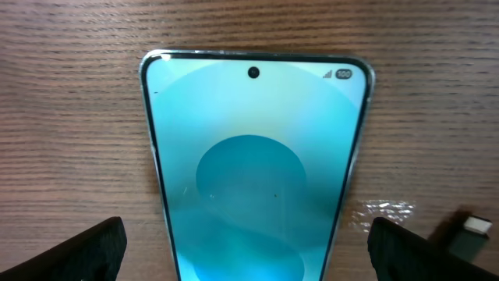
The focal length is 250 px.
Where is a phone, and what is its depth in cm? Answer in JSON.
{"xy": [255, 114], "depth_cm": 8.2}
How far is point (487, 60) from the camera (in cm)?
8.0
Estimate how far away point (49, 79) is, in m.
0.088
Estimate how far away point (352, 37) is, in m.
0.078
